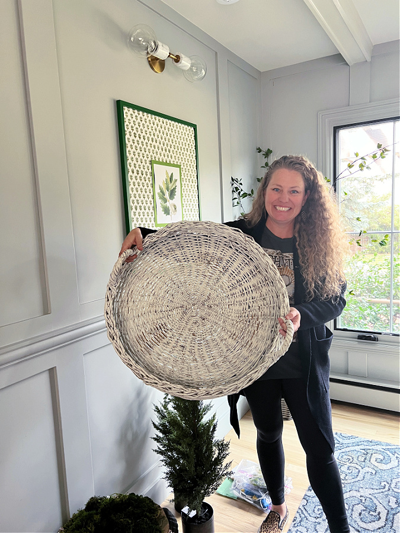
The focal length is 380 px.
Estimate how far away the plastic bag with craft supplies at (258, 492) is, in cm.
192.5
